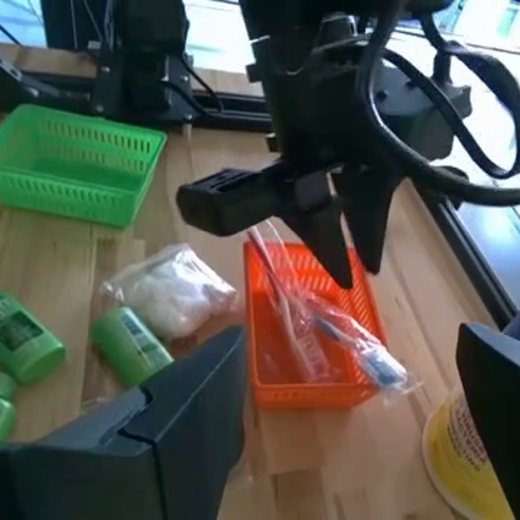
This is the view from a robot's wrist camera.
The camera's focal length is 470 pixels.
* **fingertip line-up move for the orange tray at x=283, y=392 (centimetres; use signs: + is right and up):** -3.5, -15.5
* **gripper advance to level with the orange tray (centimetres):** 18.9
